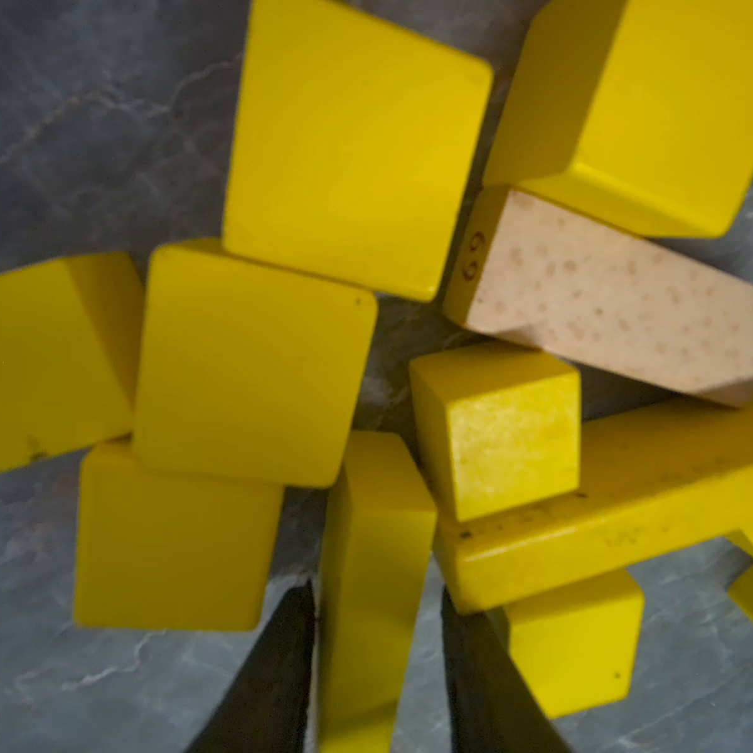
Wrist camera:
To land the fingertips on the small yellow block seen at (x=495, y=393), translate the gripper 2.2 centimeters right, 5.2 centimeters up and 0.1 centimeters forward.
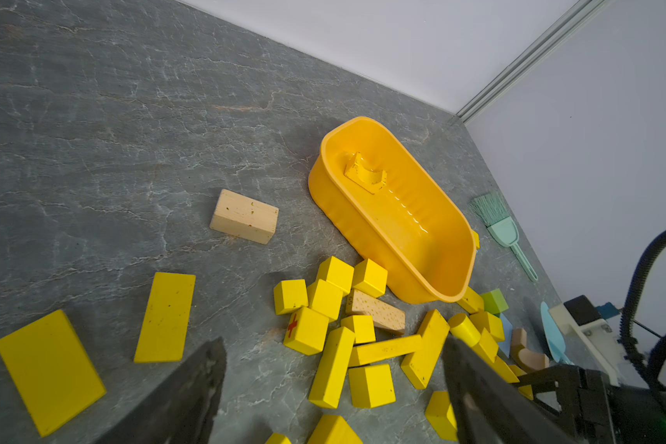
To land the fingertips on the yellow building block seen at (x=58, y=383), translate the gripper 16.9 centimeters left, 7.8 centimeters down and 3.8 centimeters forward.
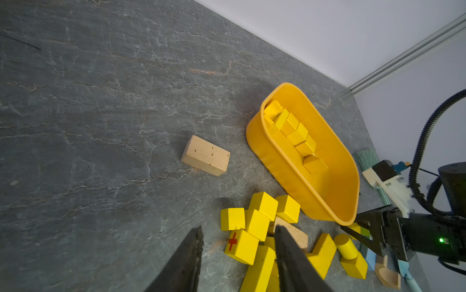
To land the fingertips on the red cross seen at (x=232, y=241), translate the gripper 0.4 centimeters left, 11.4 centimeters down and 7.4 centimeters forward.
